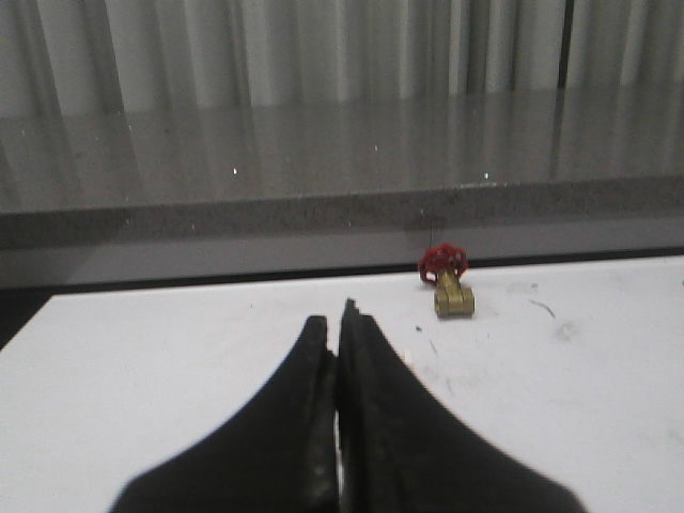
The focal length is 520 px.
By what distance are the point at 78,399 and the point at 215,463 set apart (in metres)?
0.409

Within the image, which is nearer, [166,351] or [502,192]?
[166,351]

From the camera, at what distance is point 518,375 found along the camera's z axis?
41.1 centimetres

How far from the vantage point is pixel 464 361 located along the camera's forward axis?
43.2 centimetres

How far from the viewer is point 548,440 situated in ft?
1.142

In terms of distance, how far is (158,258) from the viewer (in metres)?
0.579

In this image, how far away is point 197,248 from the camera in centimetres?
57.6

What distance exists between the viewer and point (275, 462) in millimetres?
65

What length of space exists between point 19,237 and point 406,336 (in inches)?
16.57

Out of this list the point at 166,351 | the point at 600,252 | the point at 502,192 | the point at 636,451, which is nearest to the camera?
the point at 636,451

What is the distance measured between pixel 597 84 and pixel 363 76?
510mm

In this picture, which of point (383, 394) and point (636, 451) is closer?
point (383, 394)

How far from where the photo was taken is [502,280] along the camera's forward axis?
1.838 feet

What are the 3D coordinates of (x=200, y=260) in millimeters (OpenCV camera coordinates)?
(-158, 30, 582)

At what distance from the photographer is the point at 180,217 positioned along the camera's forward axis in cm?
55.9

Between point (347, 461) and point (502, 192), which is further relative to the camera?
point (502, 192)

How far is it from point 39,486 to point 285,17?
3.188 ft

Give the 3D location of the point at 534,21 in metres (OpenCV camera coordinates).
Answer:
(0.400, -0.440, 1.102)

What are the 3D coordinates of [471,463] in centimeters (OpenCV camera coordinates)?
(1.6, 2.9, 6.6)

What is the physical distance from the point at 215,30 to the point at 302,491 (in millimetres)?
1157

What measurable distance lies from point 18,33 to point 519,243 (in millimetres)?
1100

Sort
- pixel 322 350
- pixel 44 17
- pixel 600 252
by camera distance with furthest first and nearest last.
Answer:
pixel 44 17
pixel 600 252
pixel 322 350

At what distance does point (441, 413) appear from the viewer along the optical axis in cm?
8.0
